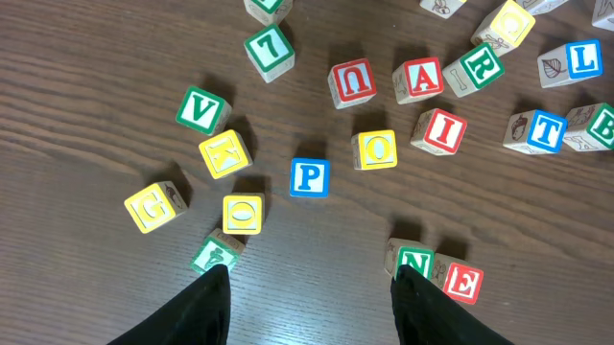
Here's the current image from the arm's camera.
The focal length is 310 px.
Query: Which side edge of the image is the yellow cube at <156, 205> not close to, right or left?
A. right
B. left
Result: A.
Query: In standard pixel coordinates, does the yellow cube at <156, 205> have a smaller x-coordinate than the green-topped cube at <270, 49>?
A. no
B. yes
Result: B.
